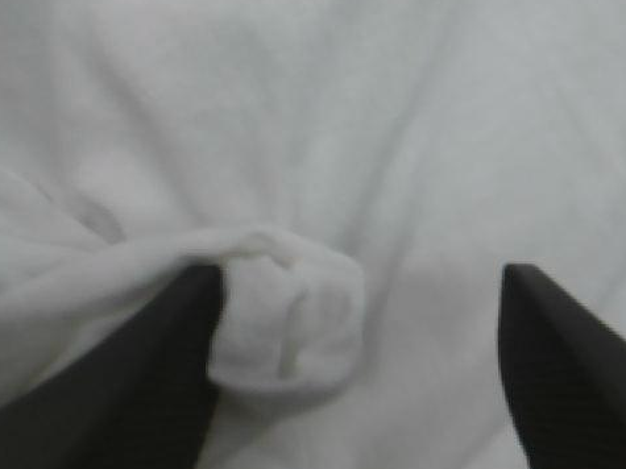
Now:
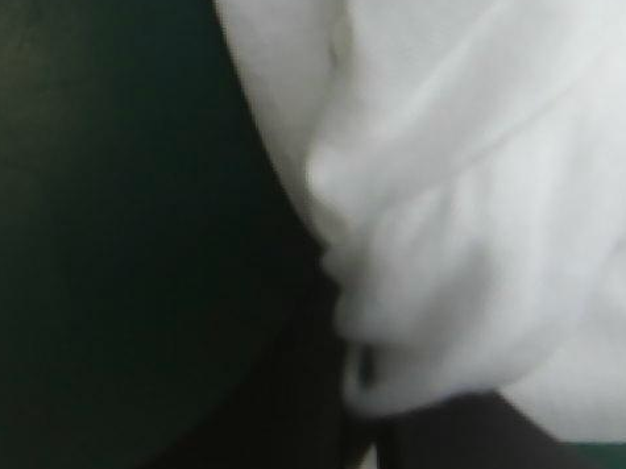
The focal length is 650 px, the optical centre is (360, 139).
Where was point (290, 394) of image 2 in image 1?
on the gripper
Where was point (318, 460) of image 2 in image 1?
on the gripper
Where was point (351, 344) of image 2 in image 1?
on the gripper
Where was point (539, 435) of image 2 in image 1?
on the gripper
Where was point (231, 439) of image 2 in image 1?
on the gripper
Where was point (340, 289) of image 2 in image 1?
on the gripper
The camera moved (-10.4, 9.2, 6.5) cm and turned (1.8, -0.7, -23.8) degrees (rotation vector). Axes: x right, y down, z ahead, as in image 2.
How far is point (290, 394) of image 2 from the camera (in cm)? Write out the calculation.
Same point in image 1: it moves with the camera, so can't triangulate
Depth ≈ 7.6 cm
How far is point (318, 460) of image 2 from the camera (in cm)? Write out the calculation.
Same point in image 1: it moves with the camera, so can't triangulate
Depth ≈ 6.2 cm
